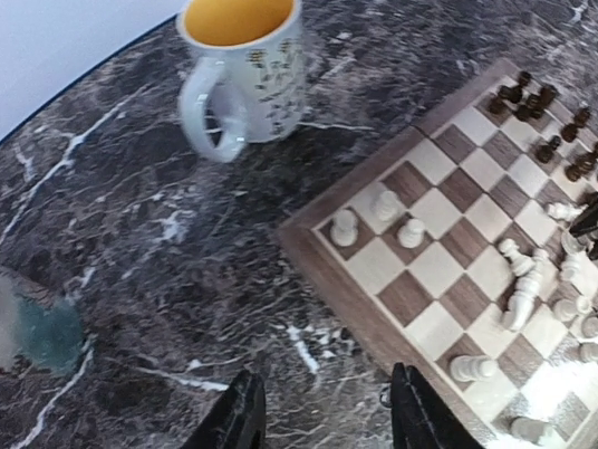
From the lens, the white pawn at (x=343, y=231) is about 10 inches away.
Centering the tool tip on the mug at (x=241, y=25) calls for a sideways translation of 3 inches left.
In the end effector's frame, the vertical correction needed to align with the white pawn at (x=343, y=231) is 2 inches down.
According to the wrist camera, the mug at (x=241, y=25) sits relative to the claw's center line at 3 inches up.
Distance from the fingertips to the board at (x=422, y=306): 7 inches.
